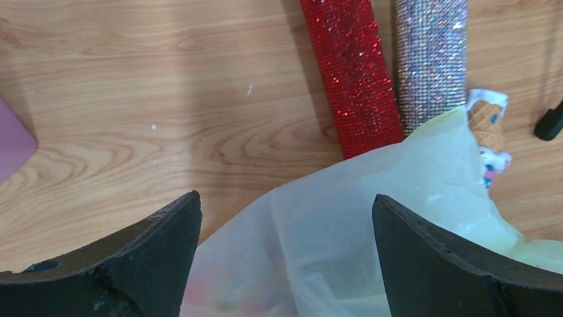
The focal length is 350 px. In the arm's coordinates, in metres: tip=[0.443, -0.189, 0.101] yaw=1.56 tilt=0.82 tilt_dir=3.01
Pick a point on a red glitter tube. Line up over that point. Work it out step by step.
Red glitter tube: at (345, 52)
Going straight down, the gripper lands at: (270, 175)
Error right in the picture ≈ 0.039 m
Error up in the picture ≈ 0.074 m
Picture right, in the arm's axes = (cos(yaw), sin(yaw)) = (cos(1.56), sin(1.56)) = (0.011, 1.000)
Picture up, in the arm's axes = (-sin(yaw), cos(yaw)) = (-1.000, 0.011)
Move = error right × picture right + error up × picture up = 0.039 × (0.011, 1.000) + 0.074 × (-1.000, 0.011) = (-0.074, 0.040) m
New position = tip + move = (0.443, -0.189) + (-0.074, 0.040) = (0.369, -0.149) m
Length of the move = √((-0.074)² + 0.040²) = 0.084 m
Lined up before moving (within 0.02 m)? 0.084 ≥ 0.02, so no
